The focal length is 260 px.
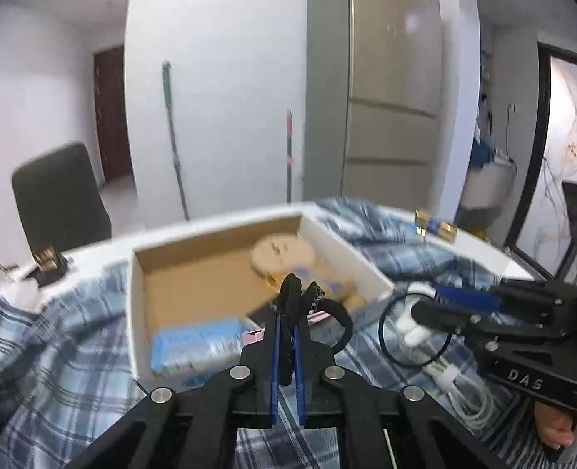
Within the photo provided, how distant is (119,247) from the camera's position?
0.359m

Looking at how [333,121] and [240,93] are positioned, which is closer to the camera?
[333,121]

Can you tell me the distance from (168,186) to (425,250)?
51.09 inches

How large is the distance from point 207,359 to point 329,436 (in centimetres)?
11.0

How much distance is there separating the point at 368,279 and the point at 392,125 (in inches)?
37.02

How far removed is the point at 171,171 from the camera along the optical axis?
1230 mm

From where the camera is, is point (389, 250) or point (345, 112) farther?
point (345, 112)

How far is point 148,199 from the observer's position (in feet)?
4.099

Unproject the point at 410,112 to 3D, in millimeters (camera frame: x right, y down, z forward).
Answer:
(534, -551, 951)

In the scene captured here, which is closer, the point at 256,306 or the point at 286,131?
the point at 256,306

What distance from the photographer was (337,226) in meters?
0.432

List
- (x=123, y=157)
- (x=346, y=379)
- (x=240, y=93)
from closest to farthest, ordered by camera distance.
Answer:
(x=346, y=379) → (x=240, y=93) → (x=123, y=157)

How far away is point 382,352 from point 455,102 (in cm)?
150.5

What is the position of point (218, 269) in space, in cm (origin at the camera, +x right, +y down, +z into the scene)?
(-8.6, 4.2, 30.8)

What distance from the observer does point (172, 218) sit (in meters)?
1.349

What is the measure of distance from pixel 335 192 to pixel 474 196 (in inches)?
46.74

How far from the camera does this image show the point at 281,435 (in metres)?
0.143

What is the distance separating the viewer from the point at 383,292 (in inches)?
9.59

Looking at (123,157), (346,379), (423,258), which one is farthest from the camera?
(123,157)

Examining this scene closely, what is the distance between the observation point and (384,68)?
82.4 cm

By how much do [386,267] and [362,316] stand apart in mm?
100

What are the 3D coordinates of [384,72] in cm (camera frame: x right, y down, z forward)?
(38.5, -66.3, 83.2)

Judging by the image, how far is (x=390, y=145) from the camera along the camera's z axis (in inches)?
39.63
